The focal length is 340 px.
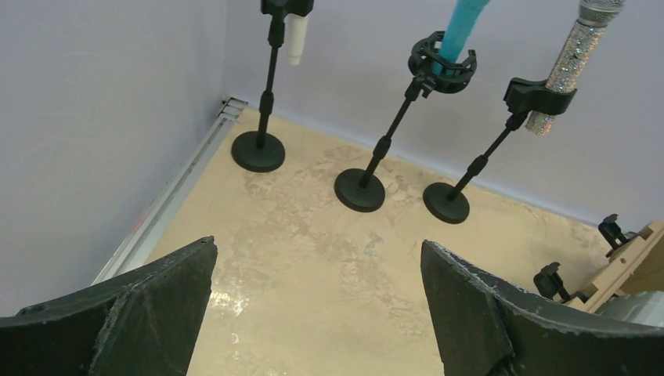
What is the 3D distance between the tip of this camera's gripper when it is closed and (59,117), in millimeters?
360

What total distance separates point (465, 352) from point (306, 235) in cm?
52.0

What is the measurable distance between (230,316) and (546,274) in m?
0.471

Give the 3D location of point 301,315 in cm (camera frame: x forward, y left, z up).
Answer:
(51.4, 5.5, -19.0)

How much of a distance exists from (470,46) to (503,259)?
0.439 m

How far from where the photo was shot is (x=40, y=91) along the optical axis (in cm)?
31.6

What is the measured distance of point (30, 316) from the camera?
0.065 metres

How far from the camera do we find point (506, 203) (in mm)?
825

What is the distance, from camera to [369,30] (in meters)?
0.648

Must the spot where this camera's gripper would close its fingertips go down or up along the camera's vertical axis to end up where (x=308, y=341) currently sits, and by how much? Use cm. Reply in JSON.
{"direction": "down", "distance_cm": 19.7}

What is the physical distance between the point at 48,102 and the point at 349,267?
0.461m

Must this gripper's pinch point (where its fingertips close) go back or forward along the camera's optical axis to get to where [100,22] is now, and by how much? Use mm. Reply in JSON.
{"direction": "forward", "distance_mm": 211}

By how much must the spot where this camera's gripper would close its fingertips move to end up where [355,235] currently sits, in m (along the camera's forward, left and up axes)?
(0.490, -0.043, -0.060)

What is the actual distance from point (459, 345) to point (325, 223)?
0.538 m

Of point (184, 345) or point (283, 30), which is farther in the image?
point (283, 30)

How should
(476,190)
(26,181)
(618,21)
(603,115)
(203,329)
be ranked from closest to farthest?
(26,181) → (203,329) → (618,21) → (603,115) → (476,190)

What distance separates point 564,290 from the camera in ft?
1.659

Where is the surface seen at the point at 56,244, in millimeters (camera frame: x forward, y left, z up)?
(400, 337, -65)

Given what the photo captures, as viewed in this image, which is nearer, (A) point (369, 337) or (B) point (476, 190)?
(A) point (369, 337)

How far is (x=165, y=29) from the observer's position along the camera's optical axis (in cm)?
48.5

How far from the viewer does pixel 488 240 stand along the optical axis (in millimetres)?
726

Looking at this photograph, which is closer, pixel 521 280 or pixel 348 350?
pixel 348 350

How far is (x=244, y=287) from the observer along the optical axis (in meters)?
0.517

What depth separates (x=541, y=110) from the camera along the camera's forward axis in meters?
0.539

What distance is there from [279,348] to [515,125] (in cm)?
53.1

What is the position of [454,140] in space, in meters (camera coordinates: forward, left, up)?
(0.788, -0.275, 0.118)

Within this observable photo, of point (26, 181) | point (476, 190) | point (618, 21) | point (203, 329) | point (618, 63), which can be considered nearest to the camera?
point (26, 181)
